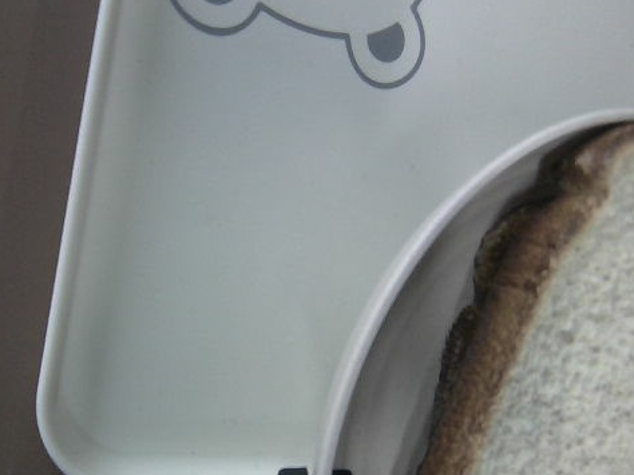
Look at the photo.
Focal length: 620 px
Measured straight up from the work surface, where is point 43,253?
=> Around 0 millimetres
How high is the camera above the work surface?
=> Around 208 millimetres
